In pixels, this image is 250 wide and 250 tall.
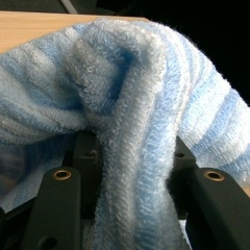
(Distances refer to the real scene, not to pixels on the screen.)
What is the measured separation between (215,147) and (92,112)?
60mm

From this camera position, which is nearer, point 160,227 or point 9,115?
point 160,227

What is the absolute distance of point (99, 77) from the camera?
3.44 inches

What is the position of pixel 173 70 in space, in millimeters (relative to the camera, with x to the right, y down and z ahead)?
(17, -20, 84)

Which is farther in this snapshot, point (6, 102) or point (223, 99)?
point (223, 99)

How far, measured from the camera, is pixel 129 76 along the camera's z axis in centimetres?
8.3

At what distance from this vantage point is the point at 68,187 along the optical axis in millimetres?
66

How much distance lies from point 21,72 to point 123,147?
5.6cm

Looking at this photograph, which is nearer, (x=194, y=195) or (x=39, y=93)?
(x=194, y=195)

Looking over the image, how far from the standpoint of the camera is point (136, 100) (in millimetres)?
80

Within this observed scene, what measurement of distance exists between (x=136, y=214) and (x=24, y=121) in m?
0.060

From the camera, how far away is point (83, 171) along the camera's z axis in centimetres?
8.0

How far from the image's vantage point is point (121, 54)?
0.085 m

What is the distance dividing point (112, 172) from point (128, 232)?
2.0cm

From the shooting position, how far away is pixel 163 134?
80 millimetres

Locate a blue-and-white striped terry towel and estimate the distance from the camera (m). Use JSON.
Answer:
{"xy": [118, 98], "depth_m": 0.090}

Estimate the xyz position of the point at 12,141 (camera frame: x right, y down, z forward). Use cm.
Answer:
(-5.3, 0.8, 10.3)

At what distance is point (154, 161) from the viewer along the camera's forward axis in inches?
3.07
